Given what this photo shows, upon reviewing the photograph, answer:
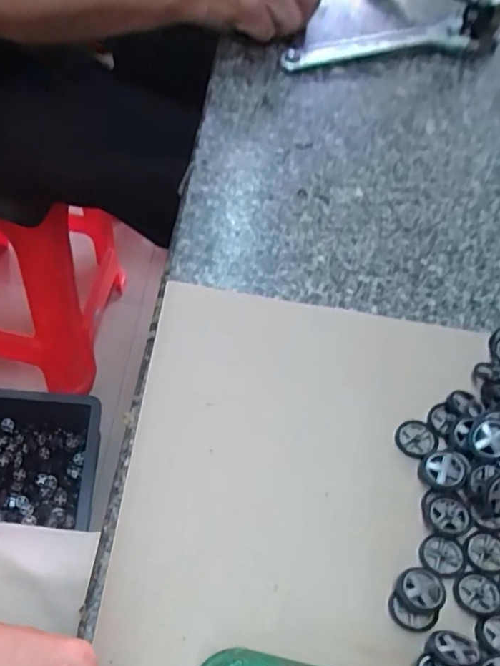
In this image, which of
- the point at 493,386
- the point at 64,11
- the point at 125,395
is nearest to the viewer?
the point at 493,386

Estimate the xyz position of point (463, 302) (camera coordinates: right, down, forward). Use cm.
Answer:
(15.8, -1.0, 49.4)

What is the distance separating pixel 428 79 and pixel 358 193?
0.199m

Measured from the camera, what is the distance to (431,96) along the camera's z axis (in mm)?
669

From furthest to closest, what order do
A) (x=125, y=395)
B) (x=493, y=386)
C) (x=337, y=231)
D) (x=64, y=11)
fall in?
(x=125, y=395) → (x=64, y=11) → (x=337, y=231) → (x=493, y=386)

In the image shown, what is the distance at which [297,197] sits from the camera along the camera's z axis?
539 millimetres

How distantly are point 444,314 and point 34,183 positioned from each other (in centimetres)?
55.0

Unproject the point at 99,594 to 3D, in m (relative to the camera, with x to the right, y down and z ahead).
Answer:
(-0.086, 0.151, 0.285)

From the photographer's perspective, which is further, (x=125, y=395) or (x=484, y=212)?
(x=125, y=395)

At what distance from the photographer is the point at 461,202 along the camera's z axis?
0.570 m

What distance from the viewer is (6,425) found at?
1.038 metres

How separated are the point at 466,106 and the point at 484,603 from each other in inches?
19.64

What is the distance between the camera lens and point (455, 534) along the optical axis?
354mm

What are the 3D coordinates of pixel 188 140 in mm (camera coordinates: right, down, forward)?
(-90, -221, 790)

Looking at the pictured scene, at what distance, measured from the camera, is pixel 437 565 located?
1.122 feet

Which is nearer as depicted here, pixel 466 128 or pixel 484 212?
pixel 484 212

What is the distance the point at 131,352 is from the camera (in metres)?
1.367

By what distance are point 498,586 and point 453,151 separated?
0.411 meters

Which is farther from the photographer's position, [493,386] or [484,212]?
[484,212]

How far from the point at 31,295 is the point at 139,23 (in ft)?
1.588

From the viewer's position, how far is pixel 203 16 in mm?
678

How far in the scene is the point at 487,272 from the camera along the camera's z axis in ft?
1.707
